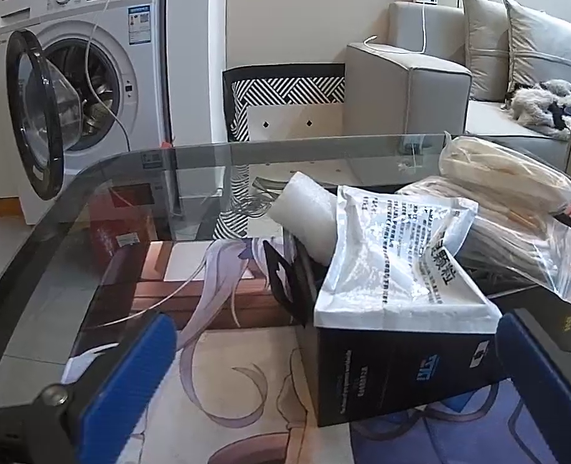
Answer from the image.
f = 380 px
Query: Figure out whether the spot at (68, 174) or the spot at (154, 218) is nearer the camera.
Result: The spot at (154, 218) is closer to the camera.
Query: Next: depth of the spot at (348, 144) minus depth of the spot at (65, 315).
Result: Approximately 32.0 cm.
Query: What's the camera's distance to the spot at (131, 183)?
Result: Somewhere near 43.7 cm.
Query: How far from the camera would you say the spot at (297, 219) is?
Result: Roughly 17.6 cm.
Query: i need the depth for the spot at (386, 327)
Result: Around 13.0 cm.
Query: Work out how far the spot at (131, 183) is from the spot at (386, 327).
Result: 39.0 cm or so.
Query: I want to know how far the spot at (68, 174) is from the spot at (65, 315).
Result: About 102.8 cm.
